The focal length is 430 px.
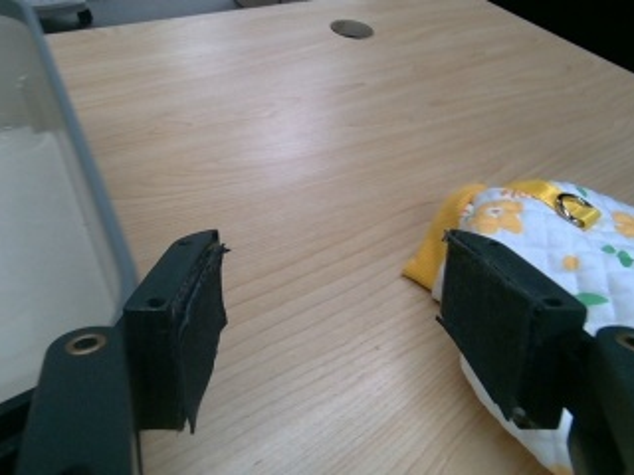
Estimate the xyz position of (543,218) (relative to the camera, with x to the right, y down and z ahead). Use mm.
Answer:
(106, -9, 208)

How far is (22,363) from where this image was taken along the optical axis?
0.182 meters

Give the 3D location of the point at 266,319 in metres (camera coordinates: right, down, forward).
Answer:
(-0.026, 0.042, 0.220)

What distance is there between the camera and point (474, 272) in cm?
9.1

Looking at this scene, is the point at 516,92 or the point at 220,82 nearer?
the point at 220,82

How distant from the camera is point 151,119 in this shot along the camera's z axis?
1.035 feet

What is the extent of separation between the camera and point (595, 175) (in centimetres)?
35.3

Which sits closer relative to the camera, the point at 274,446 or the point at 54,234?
the point at 274,446

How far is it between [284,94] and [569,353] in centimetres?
33.3

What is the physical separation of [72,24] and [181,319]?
1.850 meters

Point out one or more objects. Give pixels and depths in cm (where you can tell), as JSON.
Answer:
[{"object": "cloth", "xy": [623, 246], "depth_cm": 20.3}, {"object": "small metal ring", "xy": [575, 206]}]

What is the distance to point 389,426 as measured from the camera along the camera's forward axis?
0.194 meters

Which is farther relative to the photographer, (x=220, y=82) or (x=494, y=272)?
(x=220, y=82)

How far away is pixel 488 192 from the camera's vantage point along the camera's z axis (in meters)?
0.228

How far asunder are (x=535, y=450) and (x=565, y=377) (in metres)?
0.125

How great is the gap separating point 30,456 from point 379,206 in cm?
25.9

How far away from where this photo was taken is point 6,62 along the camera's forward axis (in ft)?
0.828

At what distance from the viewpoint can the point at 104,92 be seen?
33.1 centimetres
